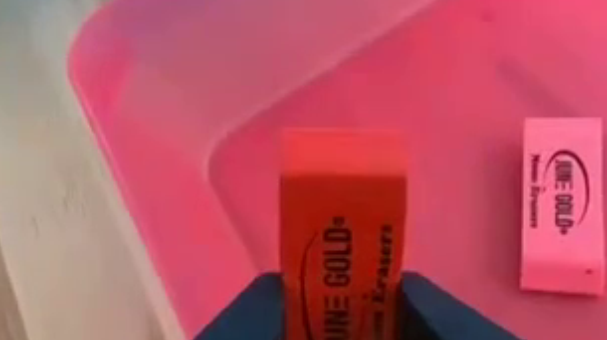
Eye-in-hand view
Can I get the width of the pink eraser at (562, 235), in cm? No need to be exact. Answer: 2
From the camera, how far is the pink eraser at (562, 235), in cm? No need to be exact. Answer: 17
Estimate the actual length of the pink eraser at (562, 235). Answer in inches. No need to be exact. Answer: 2
